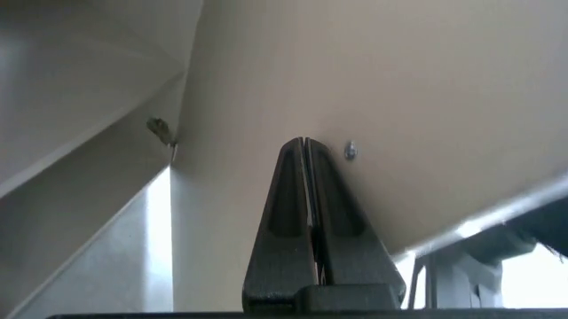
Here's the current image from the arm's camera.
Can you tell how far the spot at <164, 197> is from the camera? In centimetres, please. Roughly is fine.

Looks like 76 cm.

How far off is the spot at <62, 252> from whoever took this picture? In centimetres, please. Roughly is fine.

50 cm.

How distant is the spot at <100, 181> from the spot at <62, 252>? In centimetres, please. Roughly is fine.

It's about 15 cm.

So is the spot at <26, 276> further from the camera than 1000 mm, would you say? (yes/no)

No.

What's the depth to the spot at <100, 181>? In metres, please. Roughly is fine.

Looks like 0.59 m.

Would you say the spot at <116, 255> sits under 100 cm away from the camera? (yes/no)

Yes.

